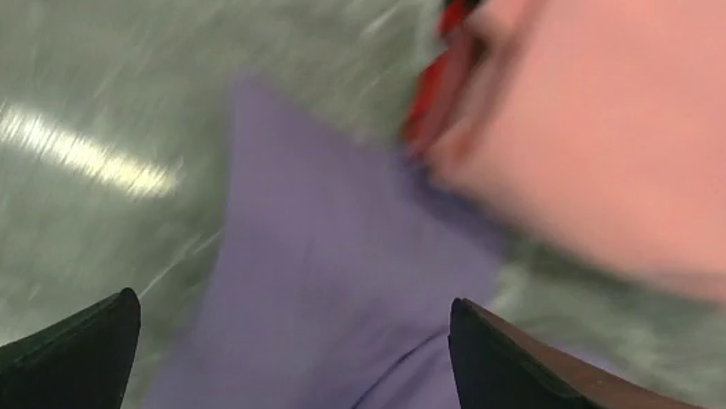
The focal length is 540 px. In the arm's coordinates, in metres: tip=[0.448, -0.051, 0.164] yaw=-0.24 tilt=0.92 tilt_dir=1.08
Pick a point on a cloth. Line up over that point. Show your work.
Cloth: pixel (599, 123)
Spot straight below the gripper: (218, 276)
Gap right in the image: about 0.139 m
Gap up in the image: about 0.069 m
Image right, in the arm's axes = (cos(yaw), sin(yaw)) = (cos(-0.24), sin(-0.24)) = (0.971, -0.238)
Image up, in the arm's axes = (-sin(yaw), cos(yaw)) = (0.238, 0.971)
Move = gap right * image right + gap up * image up = 0.139 * (0.971, -0.238) + 0.069 * (0.238, 0.971) = (0.151, 0.034) m
Target = tip + move = (0.448, -0.051) + (0.151, 0.034) = (0.599, -0.017) m
Length of the move = sqrt(0.151^2 + 0.034^2) = 0.155 m
Already lined up (within 0.02 m)? 0.155 >= 0.02, so no
